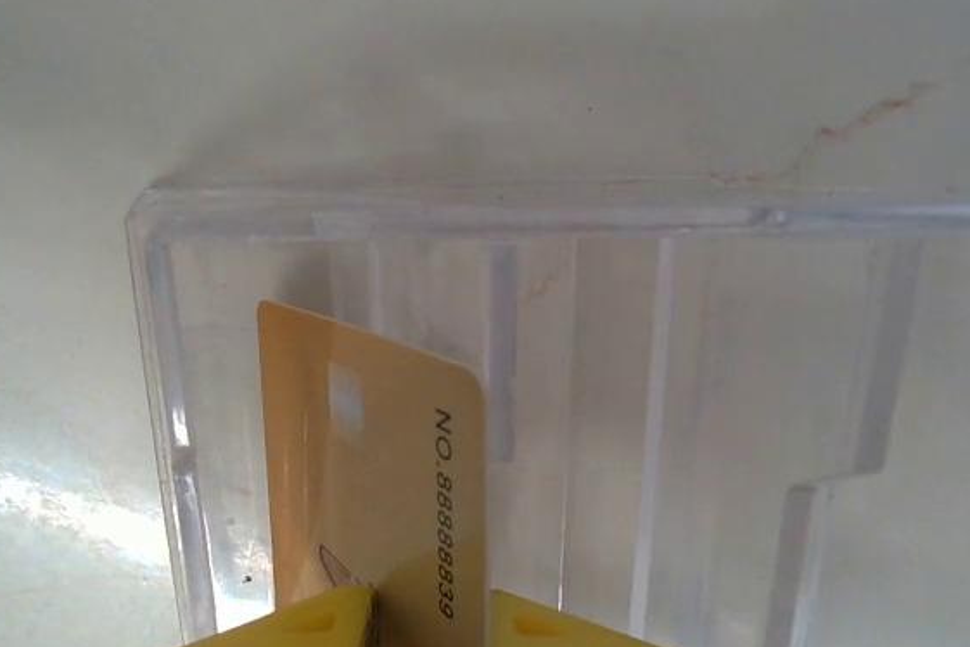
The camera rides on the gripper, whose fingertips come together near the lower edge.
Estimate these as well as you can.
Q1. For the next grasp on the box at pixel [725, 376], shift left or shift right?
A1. Right, that's it.

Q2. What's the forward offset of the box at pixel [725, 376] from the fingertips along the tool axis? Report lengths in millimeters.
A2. Close to 38 millimeters.

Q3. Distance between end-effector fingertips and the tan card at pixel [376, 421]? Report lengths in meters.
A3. My estimate: 0.032 meters.

